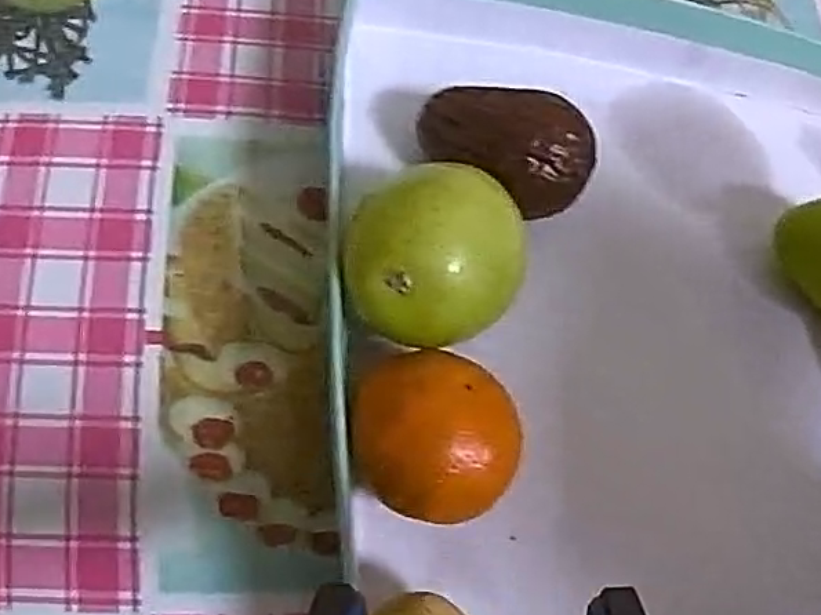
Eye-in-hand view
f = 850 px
The white tray at x=711, y=462 would fall on which page of a book spread, left or right, if the image is printed mirrored?
[1] left
[2] right
Answer:
[1] left
Using the usual image convention with the origin at the top-left corner, which has a greater row index: the round green fruit at x=435, y=244 or the dark brown scaly fruit at x=526, y=138?
[1] the round green fruit
[2] the dark brown scaly fruit
Answer:
[1] the round green fruit
